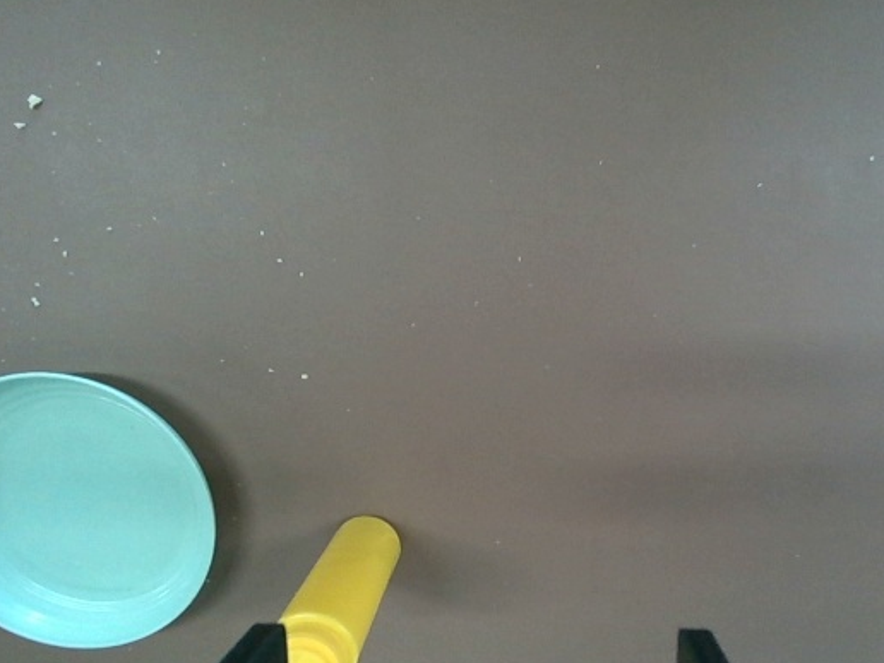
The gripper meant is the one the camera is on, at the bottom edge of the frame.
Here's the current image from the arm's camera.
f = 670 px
<question>Does the TCP fall short of the empty mint plate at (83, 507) after 500 mm along its heading? Return a boolean.</question>
<answer>false</answer>
<question>In 3D, how far are the fingertips from the mustard bottle? Tell me briefly.</question>
<answer>Roughly 225 mm.</answer>
<question>Which way to the empty mint plate from the tool tip, left or right? Answer in a sentence.</question>
<answer>I'm going with left.</answer>
